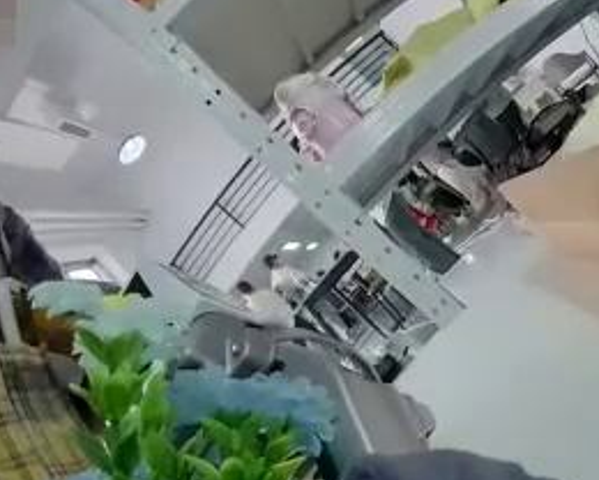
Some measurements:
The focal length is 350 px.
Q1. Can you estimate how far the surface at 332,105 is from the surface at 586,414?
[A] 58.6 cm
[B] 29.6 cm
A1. A

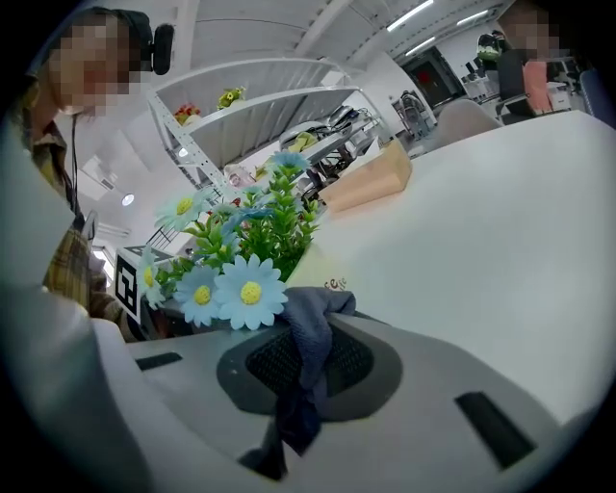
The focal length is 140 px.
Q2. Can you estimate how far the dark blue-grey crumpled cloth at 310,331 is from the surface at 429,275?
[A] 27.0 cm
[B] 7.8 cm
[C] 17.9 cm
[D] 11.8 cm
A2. D

